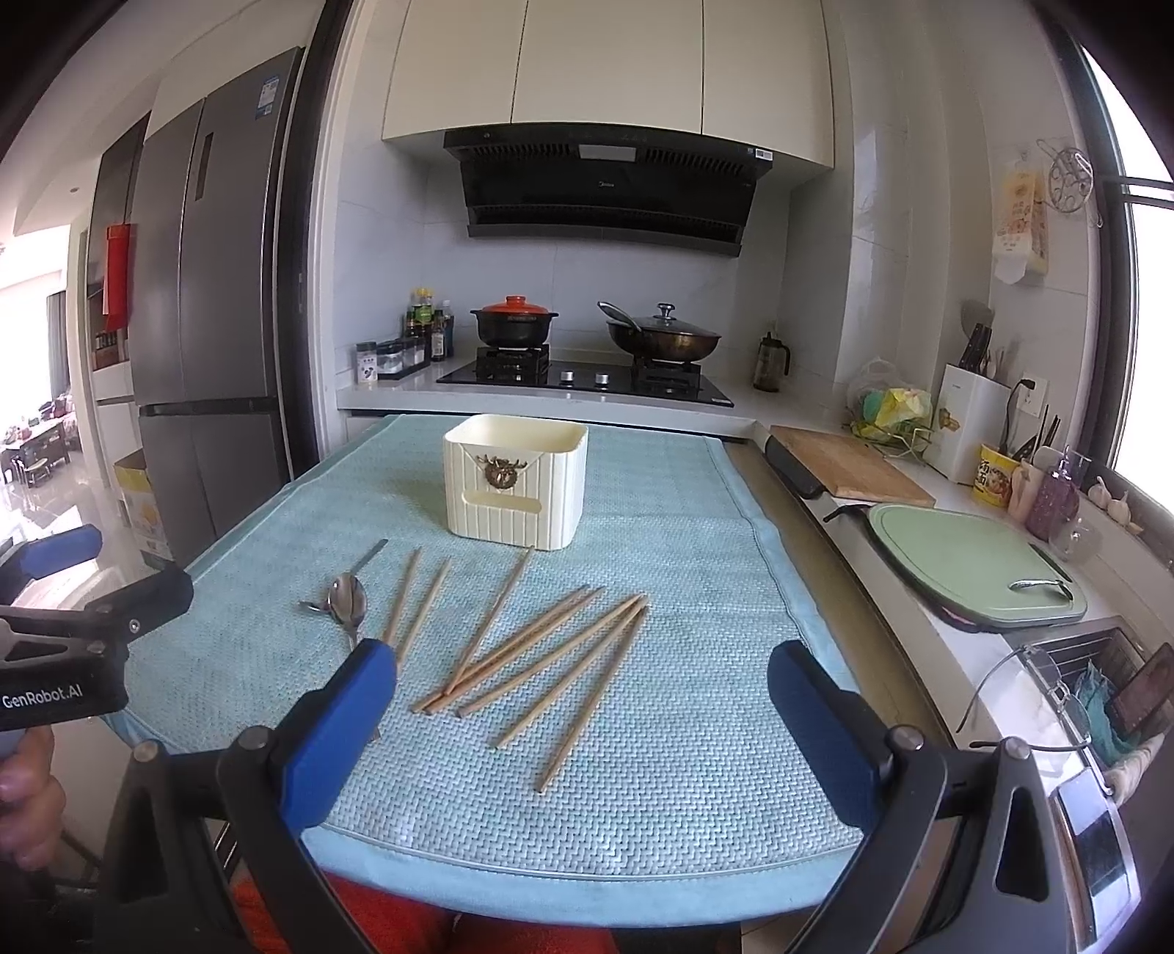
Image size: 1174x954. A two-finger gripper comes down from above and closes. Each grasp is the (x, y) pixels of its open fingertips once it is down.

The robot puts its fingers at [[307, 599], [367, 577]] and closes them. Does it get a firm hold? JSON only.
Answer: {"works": false, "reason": "slips"}

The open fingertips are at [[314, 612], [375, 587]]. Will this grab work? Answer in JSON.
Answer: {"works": true}

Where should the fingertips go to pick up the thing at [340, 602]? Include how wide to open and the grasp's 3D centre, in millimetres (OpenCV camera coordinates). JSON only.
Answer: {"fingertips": [[324, 618], [376, 595]], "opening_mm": 62, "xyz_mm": [-232, 100, 406]}

